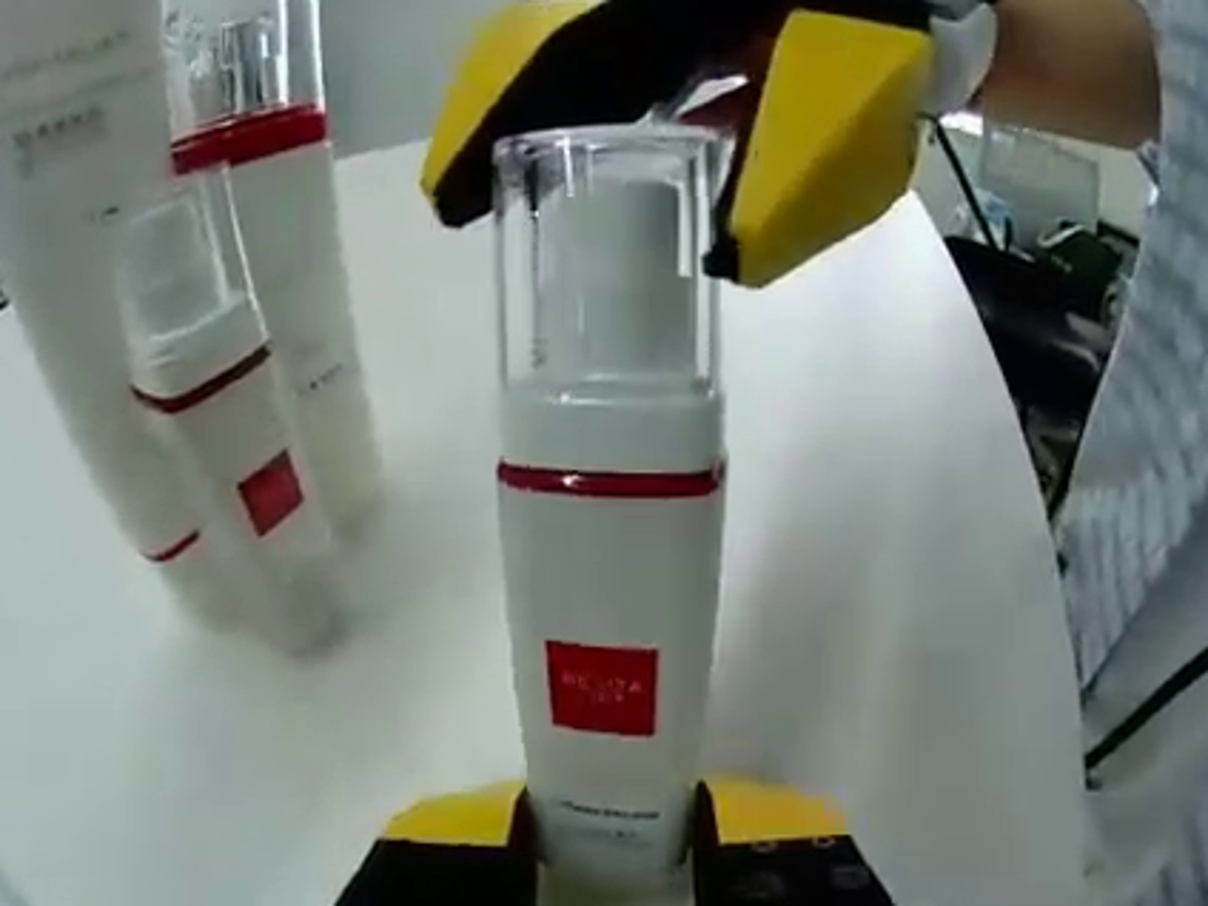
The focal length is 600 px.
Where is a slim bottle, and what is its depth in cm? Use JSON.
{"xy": [613, 411], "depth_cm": 6.6}
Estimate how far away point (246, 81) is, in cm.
10.3
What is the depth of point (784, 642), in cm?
15.2
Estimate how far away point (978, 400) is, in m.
0.266
